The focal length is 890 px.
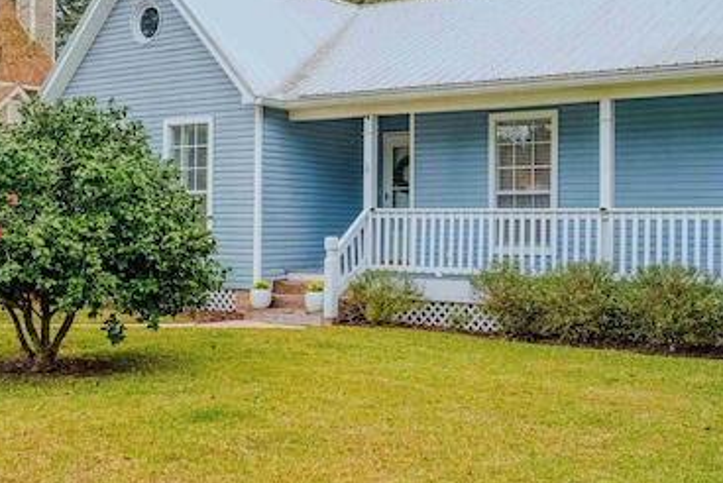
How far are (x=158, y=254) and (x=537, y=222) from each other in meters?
5.55

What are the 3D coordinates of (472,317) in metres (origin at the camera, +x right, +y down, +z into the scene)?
(1.44, 0.98, 11.49)

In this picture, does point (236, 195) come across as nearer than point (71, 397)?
No

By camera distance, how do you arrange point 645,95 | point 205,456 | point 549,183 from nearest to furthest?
1. point 205,456
2. point 645,95
3. point 549,183

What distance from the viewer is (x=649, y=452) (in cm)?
538

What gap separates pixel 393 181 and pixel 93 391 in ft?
26.5

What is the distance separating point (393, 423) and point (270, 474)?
1384 millimetres

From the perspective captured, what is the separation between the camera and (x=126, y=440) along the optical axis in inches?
230

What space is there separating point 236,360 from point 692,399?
4.36 meters

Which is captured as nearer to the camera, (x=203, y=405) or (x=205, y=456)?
(x=205, y=456)

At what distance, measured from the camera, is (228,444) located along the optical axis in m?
5.72

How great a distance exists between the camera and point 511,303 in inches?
418

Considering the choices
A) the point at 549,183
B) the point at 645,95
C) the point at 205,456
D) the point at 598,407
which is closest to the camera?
the point at 205,456

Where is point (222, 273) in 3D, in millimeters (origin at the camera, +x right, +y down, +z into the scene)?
(-1357, 318, 8993)

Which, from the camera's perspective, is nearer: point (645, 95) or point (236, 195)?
point (645, 95)

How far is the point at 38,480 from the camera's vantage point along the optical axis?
5077 mm

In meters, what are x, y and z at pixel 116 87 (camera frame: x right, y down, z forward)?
(-3.99, -2.54, 15.02)

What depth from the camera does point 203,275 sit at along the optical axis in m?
8.47

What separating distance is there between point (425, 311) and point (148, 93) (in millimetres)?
6039

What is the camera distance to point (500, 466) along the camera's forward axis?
5146 millimetres

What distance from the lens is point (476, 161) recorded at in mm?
13021

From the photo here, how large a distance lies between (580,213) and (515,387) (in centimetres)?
392

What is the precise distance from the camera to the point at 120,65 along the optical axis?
14961mm
